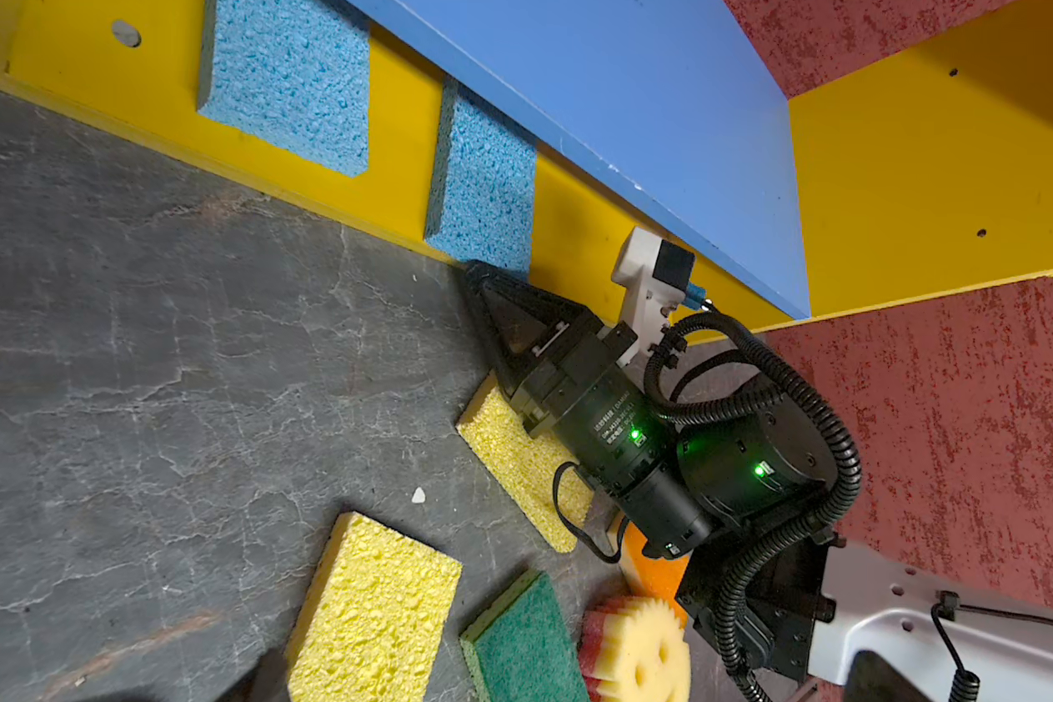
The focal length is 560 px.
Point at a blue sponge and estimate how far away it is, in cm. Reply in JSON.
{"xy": [287, 37], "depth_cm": 27.0}
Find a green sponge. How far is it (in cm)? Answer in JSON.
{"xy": [515, 642], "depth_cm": 33.9}
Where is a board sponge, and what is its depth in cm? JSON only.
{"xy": [365, 642], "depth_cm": 26.9}
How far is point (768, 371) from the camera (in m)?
0.281
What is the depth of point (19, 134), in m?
0.209
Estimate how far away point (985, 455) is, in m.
0.689
